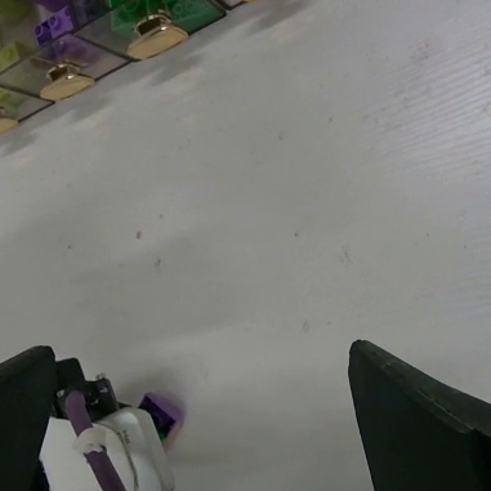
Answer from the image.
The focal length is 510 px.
Input: To grab the purple lego at [166, 416], do I steer left or right? Return JSON.
Output: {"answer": "left"}
Input: how far do the fingers have to go forward to get to the purple lego at [166, 416]
[inches] Return JSON.
Output: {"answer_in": 3.3}
